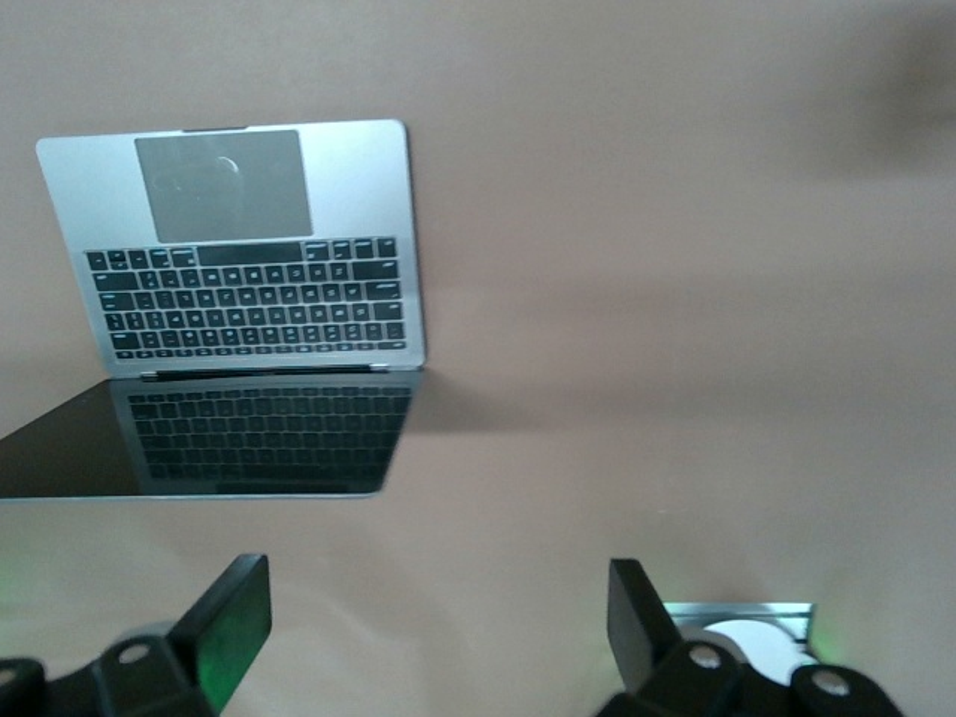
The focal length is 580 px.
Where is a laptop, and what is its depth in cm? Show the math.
Location: (244, 257)
Edges: (89, 321), (420, 301)
Size in pixels = √((420 - 89)² + (321 - 301)²) = 332 px
Real size ≈ 30.6 cm
Depth = focal length × real size / size in pixels = 580 × 30.6 / 332 = 53.5 cm
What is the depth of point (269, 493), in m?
0.35
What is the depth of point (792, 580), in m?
0.61
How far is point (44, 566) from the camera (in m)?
0.64
